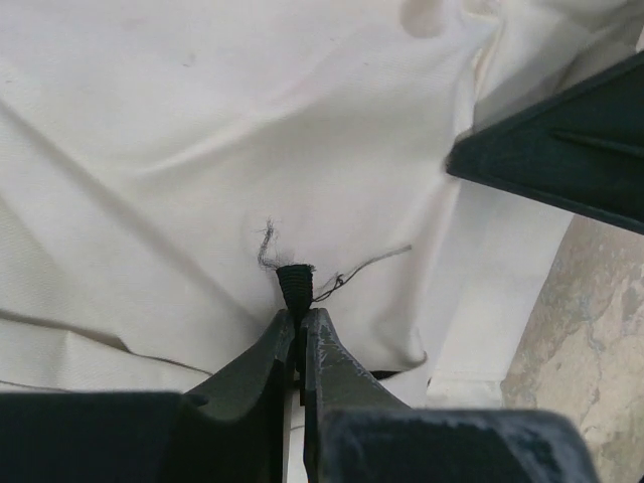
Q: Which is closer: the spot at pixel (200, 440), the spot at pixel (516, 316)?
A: The spot at pixel (200, 440).
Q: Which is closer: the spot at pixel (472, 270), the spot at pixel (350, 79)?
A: The spot at pixel (350, 79).
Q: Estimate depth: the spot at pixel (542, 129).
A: Close to 15.1 cm.
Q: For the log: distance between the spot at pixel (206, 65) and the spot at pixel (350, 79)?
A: About 4.7 cm apart.
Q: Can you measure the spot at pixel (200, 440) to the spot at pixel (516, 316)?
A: Looks like 21.1 cm.
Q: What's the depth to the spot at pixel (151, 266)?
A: Roughly 15.2 cm.
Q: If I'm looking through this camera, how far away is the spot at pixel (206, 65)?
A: Roughly 13.5 cm.
